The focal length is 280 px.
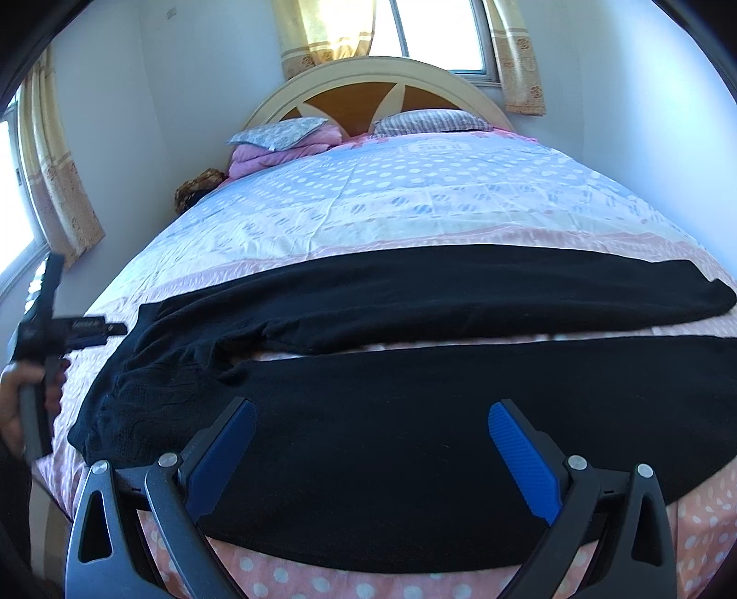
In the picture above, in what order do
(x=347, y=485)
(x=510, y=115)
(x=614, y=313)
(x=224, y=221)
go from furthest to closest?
(x=510, y=115), (x=224, y=221), (x=614, y=313), (x=347, y=485)

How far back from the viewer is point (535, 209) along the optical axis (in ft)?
1.275

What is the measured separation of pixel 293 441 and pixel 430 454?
0.087 meters

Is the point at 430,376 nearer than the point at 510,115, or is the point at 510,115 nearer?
the point at 430,376

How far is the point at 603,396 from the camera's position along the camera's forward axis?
0.437ft

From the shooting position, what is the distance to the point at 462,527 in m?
0.109

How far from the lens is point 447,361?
0.184m

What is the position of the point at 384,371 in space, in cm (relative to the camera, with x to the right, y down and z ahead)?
(0.9, 3.8, 18.9)

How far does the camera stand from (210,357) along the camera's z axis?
0.775 ft

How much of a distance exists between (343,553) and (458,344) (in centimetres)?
15.9

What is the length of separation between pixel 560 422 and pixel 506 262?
0.188m

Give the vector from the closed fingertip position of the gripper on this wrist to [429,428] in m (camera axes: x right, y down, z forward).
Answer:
(0.033, 0.029, 0.025)

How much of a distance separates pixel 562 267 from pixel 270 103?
186.3 centimetres

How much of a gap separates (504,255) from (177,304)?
42.5 centimetres

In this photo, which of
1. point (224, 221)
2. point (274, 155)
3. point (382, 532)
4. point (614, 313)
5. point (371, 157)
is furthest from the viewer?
point (274, 155)

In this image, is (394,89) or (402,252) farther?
(394,89)

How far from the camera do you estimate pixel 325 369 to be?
0.659 feet

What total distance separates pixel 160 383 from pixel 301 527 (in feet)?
0.724

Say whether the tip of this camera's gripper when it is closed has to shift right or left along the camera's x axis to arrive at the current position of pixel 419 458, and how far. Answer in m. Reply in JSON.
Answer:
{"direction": "right", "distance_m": 0.026}

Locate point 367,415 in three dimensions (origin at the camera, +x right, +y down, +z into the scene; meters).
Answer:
(-0.002, 0.062, 0.169)

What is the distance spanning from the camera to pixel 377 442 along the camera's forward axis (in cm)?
15.5

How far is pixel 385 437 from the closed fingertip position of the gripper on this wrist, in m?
0.045

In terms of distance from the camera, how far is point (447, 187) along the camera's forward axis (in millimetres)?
506

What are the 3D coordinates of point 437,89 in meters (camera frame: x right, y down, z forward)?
(0.385, -1.321, 1.220)

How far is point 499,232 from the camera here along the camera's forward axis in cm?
34.2

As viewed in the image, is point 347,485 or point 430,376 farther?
point 430,376

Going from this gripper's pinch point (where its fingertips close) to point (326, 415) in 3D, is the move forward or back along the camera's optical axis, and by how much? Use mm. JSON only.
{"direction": "forward", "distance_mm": 46}
